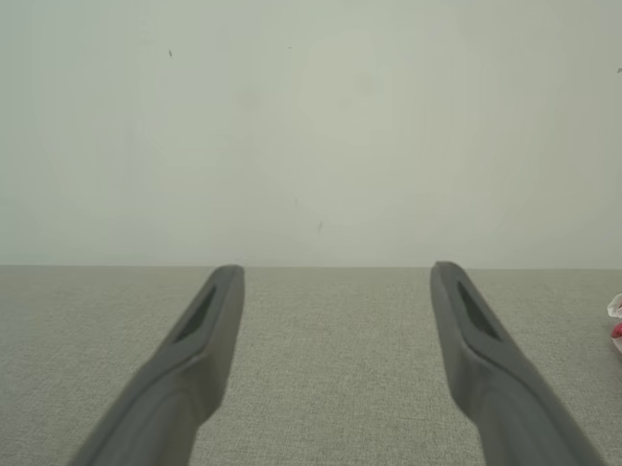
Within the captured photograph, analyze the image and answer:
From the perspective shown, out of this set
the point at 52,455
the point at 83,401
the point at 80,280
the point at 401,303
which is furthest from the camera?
the point at 80,280

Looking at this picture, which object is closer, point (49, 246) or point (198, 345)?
point (198, 345)

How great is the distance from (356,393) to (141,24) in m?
0.579

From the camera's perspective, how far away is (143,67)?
2.217 feet

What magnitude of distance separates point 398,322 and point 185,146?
0.441 m

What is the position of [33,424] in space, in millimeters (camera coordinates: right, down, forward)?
(-183, 127, 315)

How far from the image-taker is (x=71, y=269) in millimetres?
600

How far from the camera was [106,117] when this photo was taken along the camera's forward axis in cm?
70.8

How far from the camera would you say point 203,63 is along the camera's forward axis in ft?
2.151

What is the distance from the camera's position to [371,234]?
675mm

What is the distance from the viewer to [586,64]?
554mm

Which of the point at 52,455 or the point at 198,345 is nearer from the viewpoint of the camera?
the point at 198,345

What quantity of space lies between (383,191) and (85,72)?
0.448 meters

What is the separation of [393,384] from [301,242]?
404mm

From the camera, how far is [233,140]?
0.678 metres

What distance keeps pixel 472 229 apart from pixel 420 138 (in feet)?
0.480

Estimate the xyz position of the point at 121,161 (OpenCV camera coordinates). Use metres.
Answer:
(-0.276, -0.105, 0.723)

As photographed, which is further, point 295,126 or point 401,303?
point 295,126

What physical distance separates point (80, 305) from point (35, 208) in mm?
380

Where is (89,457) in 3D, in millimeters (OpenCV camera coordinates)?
(-31, 32, 67)

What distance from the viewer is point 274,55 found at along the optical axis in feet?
2.075

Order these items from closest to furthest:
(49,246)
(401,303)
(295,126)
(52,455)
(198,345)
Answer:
(198,345), (52,455), (401,303), (295,126), (49,246)

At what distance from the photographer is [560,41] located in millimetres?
554
